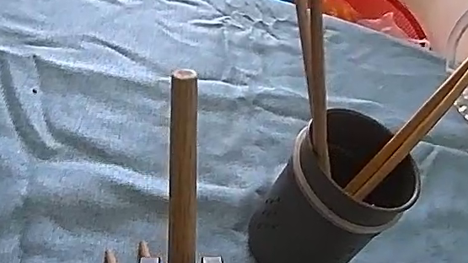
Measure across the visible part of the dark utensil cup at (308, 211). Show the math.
Actual size ~ 11.7 cm
Endpoints: (256, 258), (385, 143)
Size in the image = sqrt((385 - 256)**2 + (258 - 143)**2) = 173 px
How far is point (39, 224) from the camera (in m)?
0.32
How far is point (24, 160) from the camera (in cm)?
35.4
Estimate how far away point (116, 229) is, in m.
0.34
